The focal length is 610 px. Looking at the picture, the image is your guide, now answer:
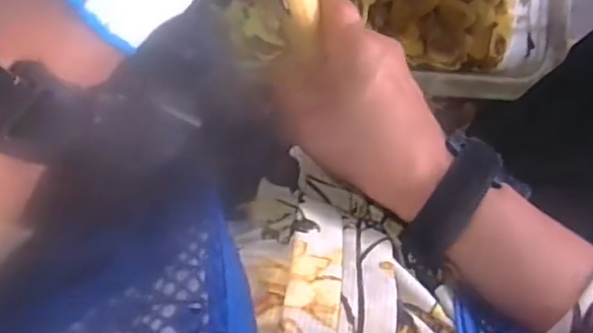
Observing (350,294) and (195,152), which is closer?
(350,294)

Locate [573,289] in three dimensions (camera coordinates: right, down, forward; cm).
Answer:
(12.7, 5.7, 27.0)

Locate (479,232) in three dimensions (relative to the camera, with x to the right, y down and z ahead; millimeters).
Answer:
(86, 31, 279)

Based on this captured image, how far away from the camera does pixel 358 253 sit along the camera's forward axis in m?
0.281

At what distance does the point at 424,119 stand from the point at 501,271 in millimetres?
80

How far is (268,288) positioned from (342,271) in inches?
1.34

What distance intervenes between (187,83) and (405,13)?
27.7cm

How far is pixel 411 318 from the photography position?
26.2 cm

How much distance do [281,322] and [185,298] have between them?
38 millimetres

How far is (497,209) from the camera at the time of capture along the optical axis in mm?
276

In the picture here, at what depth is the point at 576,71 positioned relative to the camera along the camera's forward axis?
0.429 m

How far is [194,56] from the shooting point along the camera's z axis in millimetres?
295

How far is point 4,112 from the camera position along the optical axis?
0.251m

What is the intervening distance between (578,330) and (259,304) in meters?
0.142

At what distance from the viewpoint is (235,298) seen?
0.236 m

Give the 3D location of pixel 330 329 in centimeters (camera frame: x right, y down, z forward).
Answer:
(1.4, 6.2, 24.5)

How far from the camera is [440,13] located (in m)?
0.522

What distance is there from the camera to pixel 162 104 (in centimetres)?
29.4
